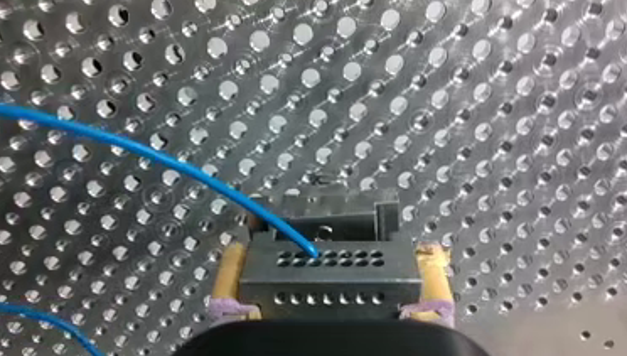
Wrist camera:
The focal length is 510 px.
Of the point at <595, 277> and the point at <223, 91>, the camera is farther from the point at <595, 277>.
A string stretched from the point at <22, 277> to the perforated table at <487, 90> would measure 26.9 cm.
The camera sees the perforated table at <487, 90> at a depth of 24.2 cm.
Relative to the camera, the point at <518, 204> sits at a depth of 26.6 cm.
Taking depth into account, the point at <518, 204> and the point at <223, 91> are 16.3 cm apart.
Comparing how far the point at <22, 277> and the point at <160, 110> are from the camera, the farther is the point at <22, 277>.
